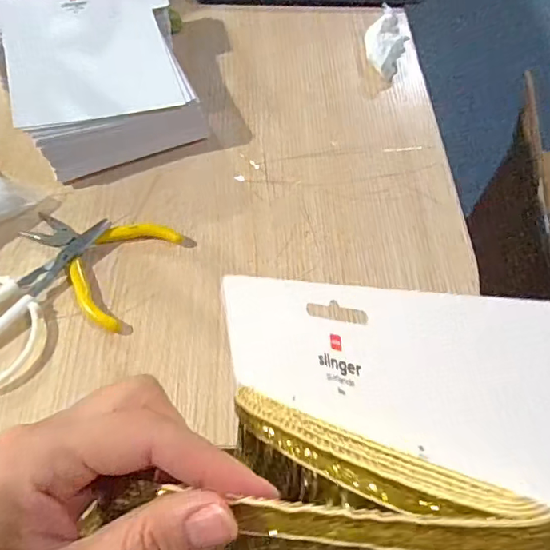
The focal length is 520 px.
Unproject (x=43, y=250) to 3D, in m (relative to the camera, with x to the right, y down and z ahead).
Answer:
(-0.174, -0.018, 0.384)

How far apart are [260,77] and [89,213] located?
0.710ft

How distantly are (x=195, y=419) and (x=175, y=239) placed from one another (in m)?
0.134

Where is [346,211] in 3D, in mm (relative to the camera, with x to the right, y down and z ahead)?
(58, -52, 423)

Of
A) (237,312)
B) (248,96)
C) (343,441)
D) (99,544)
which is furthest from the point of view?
(248,96)

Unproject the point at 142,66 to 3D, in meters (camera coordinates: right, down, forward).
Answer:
(-0.111, -0.176, 0.426)

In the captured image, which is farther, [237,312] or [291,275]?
[291,275]

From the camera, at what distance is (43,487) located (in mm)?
162

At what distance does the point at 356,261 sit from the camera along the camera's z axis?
1.312 feet

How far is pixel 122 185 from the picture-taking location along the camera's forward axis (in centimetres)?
42.3

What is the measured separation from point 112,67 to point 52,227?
144mm

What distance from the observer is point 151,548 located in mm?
163

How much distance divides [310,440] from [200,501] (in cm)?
5.0

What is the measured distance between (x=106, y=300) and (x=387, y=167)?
0.257 m

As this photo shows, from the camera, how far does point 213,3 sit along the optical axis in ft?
1.846

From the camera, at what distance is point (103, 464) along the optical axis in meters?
0.170

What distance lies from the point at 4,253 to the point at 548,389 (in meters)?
0.364

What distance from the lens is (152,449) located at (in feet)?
0.573

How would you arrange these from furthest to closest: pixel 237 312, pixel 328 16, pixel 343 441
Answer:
pixel 328 16, pixel 237 312, pixel 343 441

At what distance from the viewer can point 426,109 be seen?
49.2 cm

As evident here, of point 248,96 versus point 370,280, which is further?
point 248,96

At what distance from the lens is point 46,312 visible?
357 millimetres

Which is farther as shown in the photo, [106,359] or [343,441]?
[106,359]
